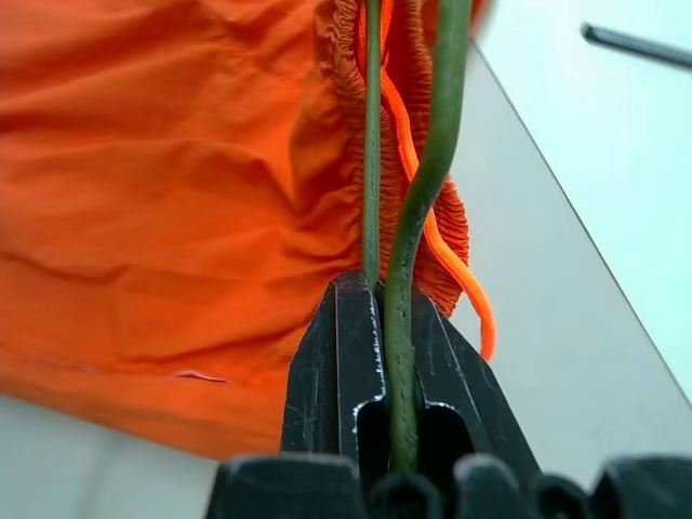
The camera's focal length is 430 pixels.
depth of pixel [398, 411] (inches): 2.4
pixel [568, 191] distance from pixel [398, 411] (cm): 31.2
